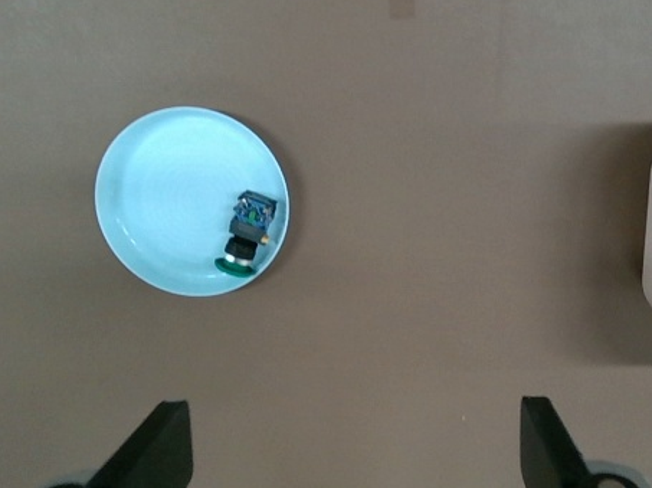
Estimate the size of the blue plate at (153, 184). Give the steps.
Real size ≈ 18.4 cm
Opposite edges: (95, 201), (288, 201)
Size in pixels = 288 - 95 = 193 px
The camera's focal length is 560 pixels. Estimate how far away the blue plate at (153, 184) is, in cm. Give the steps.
Depth = focal length × real size / size in pixels = 560 × 18.4 / 193 = 53.4 cm
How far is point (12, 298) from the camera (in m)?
0.567
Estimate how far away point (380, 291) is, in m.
0.569
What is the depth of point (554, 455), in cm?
11.8
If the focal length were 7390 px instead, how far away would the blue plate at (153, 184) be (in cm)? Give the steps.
Depth = focal length × real size / size in pixels = 7390 × 18.4 / 193 = 704.5 cm
